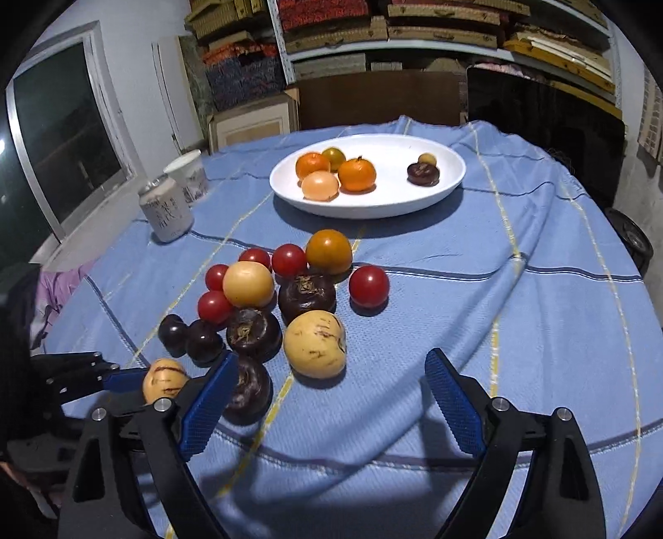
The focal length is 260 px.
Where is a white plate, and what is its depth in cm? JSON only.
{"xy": [392, 154], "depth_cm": 36.8}
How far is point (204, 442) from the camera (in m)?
0.070
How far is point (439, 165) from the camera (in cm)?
31.1
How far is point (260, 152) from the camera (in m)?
0.534
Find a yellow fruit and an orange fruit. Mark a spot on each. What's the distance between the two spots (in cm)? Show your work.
Yellow fruit: pixel (314, 339), depth ≈ 13.8 cm
Orange fruit: pixel (357, 175), depth ≈ 27.7 cm
Gap across the image ≈ 16.1 cm
Depth gap = 27.7 − 13.8 = 13.9 cm
Total distance = √(gap across the image² + depth gap²) = √(16.1² + 13.9²) = 21.3 cm
